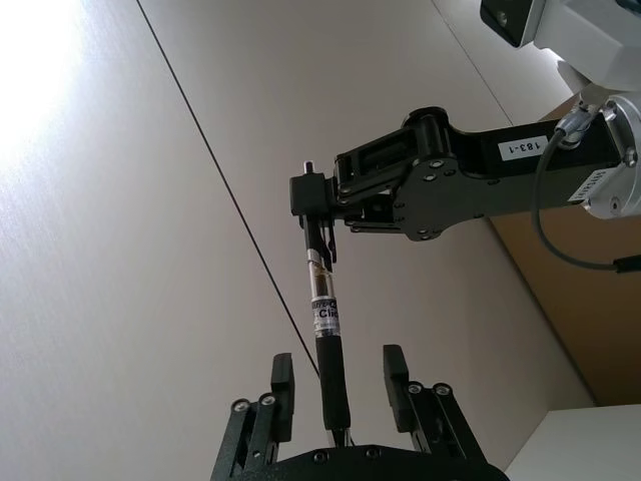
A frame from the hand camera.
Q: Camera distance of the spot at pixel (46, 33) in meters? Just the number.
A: 0.564
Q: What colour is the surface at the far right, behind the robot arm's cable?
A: It is brown.
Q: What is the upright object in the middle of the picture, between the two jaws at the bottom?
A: It is a pen.
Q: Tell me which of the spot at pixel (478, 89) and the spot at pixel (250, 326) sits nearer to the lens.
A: spot at pixel (250, 326)
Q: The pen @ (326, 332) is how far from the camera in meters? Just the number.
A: 0.176
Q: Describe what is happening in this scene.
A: A robot arm reaching in from the right holds a pen upright in its black gripper. The open jaws of another gripper are at the bottom of the view, on either side of the pen's lower end. Behind them is a plain pale surface crossed by thin dark lines, with a brown area on the right.
